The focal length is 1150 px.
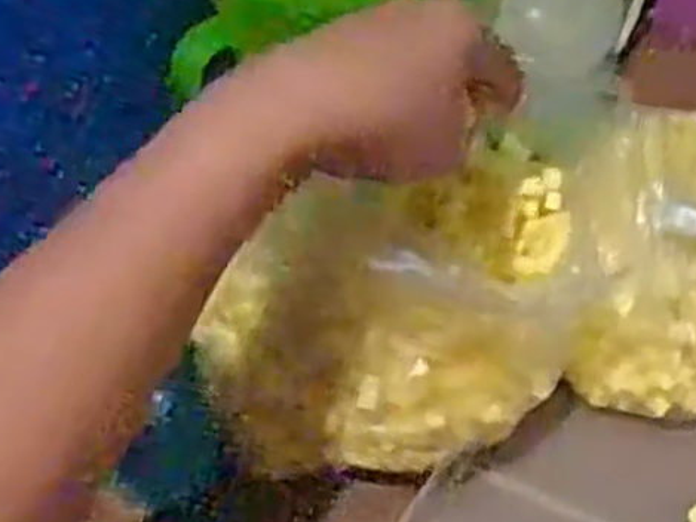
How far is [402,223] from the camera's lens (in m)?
0.52

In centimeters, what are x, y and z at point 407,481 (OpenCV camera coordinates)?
(2.9, 10.0, 53.0)

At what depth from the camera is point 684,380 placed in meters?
0.52

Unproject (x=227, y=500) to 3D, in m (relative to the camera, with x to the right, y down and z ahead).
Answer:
(-0.050, 0.104, 0.520)

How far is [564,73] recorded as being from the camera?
521 mm

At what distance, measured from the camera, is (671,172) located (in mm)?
527

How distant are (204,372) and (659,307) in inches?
8.15

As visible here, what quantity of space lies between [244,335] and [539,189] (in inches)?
5.91

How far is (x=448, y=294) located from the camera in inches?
20.24

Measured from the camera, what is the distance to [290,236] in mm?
518

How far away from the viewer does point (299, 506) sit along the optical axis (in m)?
0.53

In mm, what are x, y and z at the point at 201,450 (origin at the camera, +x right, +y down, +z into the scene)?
(-61, 81, 516)

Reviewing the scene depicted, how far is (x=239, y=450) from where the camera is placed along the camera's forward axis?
1.719 feet

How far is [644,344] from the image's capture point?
523mm
